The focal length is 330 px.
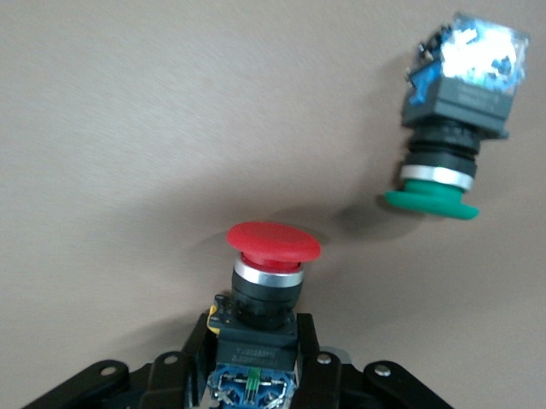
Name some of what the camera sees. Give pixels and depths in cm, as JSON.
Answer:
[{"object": "red button", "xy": [271, 255], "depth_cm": 12.8}]

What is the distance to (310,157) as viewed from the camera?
0.153 metres

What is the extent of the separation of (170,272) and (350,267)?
8.6 centimetres

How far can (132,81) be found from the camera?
0.140 meters

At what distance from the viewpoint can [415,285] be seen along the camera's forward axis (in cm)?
16.9

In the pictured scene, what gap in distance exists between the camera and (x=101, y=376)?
10.4 centimetres

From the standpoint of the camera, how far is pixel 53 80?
0.137 m

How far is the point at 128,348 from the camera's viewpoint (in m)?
0.157

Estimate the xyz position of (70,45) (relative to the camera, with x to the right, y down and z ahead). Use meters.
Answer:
(-0.085, -0.068, 0.136)

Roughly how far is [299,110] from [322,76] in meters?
0.019

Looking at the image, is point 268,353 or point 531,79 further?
point 531,79

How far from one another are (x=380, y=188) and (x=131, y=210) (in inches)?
4.56

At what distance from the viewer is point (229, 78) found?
0.471 ft

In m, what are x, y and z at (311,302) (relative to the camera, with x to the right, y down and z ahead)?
(0.018, 0.047, 0.163)

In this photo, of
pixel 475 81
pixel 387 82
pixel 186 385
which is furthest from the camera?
pixel 387 82

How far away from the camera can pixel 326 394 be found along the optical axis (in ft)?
0.298

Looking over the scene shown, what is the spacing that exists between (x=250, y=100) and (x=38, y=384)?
0.165m

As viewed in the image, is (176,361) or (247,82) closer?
(176,361)
